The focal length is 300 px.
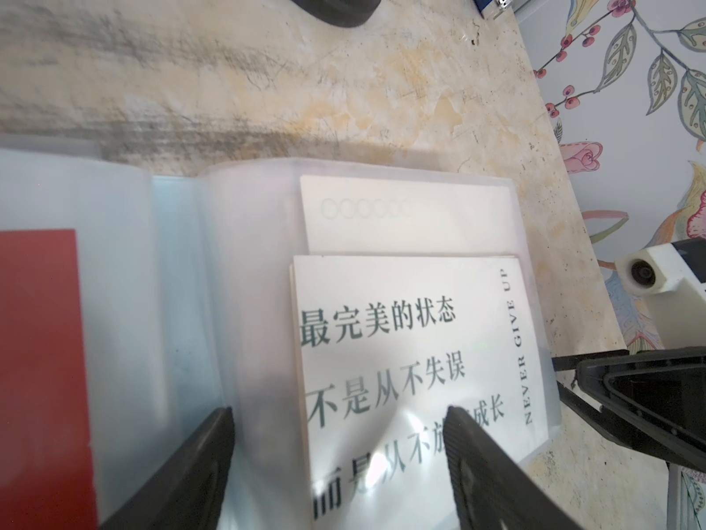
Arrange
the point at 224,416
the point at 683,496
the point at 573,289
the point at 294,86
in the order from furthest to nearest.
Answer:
the point at 683,496, the point at 573,289, the point at 294,86, the point at 224,416

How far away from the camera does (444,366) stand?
12.4cm

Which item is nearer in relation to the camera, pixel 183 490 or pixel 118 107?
pixel 183 490

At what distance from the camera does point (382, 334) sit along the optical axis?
0.111 m

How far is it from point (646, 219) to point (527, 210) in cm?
28.3

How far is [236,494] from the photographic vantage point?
96 mm

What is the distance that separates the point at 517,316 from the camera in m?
0.159

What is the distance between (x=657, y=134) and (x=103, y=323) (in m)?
0.615

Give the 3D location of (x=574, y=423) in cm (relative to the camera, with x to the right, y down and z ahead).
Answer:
(19.7, 13.2, 27.6)

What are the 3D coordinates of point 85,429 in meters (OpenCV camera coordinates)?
(-0.070, 0.040, 0.075)

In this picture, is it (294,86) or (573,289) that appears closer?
(294,86)

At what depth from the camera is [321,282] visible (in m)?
0.103

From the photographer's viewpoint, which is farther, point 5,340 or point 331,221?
point 331,221

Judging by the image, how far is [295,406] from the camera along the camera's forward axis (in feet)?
0.316

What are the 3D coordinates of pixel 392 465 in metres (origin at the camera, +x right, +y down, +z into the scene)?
(0.014, 0.065, 0.106)

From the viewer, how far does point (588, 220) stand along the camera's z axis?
49.1 cm

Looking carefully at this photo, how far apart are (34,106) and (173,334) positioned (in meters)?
0.075

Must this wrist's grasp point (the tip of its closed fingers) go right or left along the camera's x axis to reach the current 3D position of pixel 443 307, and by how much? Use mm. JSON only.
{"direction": "right", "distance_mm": 42}

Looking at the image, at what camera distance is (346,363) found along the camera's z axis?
102 mm

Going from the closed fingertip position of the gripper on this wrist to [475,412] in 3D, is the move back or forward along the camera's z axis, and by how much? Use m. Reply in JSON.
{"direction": "forward", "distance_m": 0.033}

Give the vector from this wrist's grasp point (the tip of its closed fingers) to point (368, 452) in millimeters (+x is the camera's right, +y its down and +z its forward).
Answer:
(9, 11, 5)

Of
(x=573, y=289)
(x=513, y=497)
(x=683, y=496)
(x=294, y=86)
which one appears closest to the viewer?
(x=513, y=497)

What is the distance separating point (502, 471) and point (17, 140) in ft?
0.491

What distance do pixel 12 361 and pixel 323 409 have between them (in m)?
0.080

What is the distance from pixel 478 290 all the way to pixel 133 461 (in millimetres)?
142

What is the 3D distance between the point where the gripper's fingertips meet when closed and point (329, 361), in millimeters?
19

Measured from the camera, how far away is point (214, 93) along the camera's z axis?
0.388 feet
